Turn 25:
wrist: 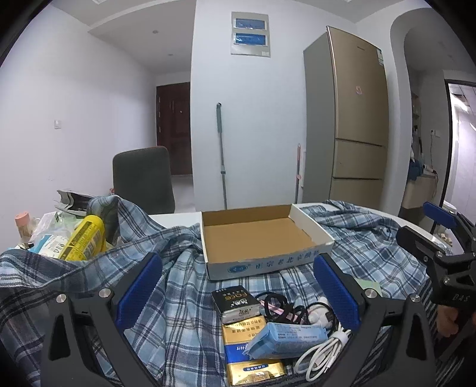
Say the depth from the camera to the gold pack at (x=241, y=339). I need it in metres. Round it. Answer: Its depth is about 0.16m.
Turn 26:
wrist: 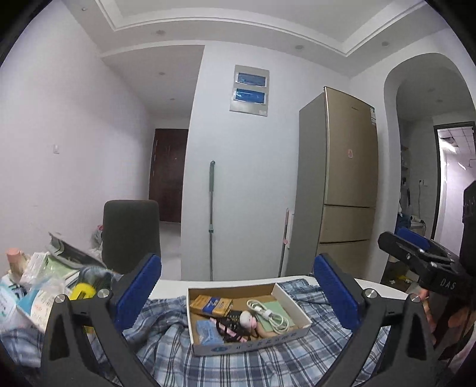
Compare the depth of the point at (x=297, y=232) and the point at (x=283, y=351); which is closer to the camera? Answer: The point at (x=283, y=351) is closer to the camera.
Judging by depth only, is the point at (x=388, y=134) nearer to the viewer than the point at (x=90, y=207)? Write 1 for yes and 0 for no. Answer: 1
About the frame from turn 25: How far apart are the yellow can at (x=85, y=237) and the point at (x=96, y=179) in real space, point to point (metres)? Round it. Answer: Estimated: 2.12m.
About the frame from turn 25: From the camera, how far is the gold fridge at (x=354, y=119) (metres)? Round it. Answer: Estimated at 0.90m.
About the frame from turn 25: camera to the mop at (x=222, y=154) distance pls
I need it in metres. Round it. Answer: Its depth is about 1.42m.
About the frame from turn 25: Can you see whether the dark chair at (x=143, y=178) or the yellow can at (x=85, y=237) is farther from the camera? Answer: The dark chair is further away.
